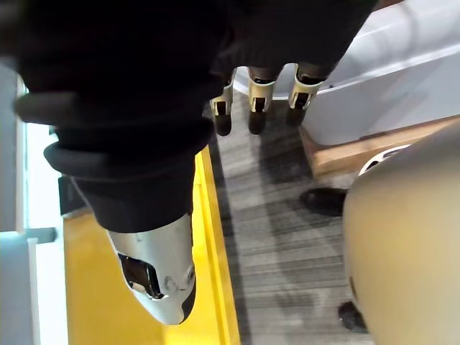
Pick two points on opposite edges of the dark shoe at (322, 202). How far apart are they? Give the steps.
Physical size ≈ 6.7 cm
Edge pixels: (322, 214), (324, 188)
Size in the image = sqrt((324 - 322)^2 + (214 - 188)^2) = 26 px
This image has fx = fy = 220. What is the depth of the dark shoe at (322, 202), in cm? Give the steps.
Depth = focal length * physical size / size in the image = 220 * 6.7 / 26 = 56.7 cm
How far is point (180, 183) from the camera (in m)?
0.061
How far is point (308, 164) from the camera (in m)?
0.585
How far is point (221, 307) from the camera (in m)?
0.412
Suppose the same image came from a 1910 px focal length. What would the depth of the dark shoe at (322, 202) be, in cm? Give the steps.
Depth = focal length * physical size / size in the image = 1910 * 6.7 / 26 = 492.2 cm
